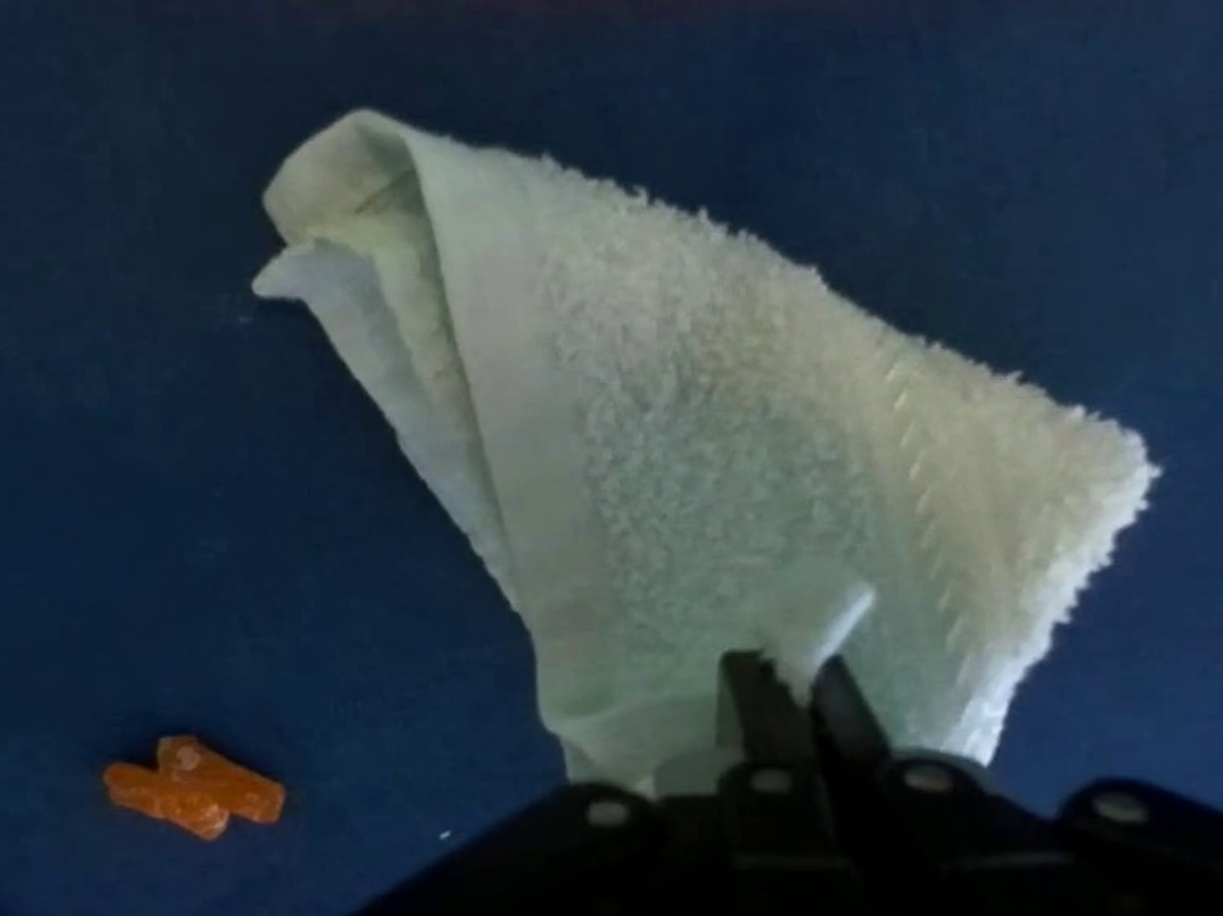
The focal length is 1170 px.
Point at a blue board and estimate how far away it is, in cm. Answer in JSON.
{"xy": [13, 476], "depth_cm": 24.6}
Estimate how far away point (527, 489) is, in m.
0.190
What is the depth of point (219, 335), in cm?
22.8
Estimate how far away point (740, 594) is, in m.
0.184
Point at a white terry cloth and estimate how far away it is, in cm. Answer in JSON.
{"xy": [716, 460], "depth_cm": 18.4}
